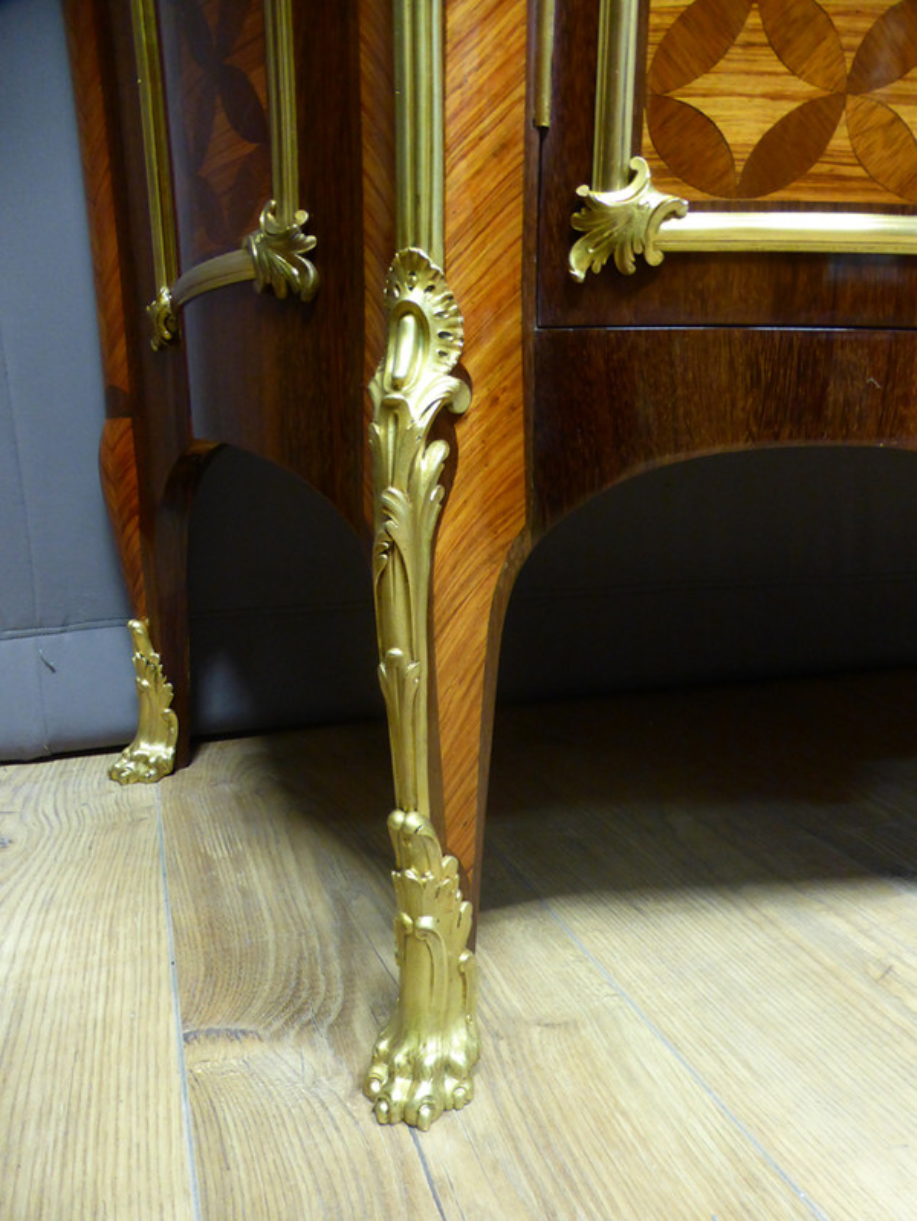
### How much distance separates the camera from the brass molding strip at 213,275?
64.2cm

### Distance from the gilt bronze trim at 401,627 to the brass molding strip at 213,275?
21.3cm

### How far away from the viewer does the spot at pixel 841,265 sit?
54.9cm

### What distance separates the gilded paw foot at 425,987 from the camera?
55.5cm

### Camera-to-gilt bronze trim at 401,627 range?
53.1cm

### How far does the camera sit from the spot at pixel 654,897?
70.4cm

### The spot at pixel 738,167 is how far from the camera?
53.6cm

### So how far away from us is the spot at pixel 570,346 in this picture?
54.4cm

